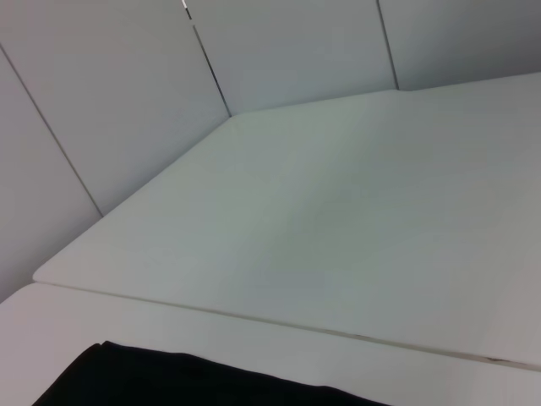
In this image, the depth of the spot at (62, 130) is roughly 88 cm.
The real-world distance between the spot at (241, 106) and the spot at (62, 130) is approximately 41 cm.
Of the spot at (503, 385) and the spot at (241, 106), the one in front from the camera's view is the spot at (503, 385).
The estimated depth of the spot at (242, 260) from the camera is 62 cm.
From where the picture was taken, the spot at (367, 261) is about 53 cm away.
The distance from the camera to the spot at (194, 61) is 109 cm.
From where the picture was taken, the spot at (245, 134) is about 104 cm away.
